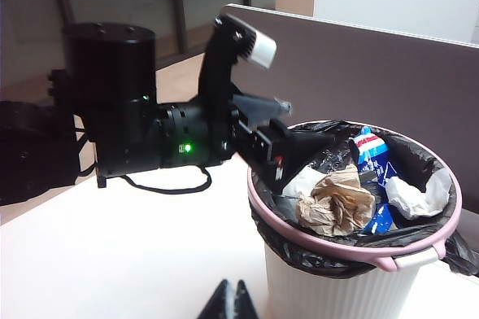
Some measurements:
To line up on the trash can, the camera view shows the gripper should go down.
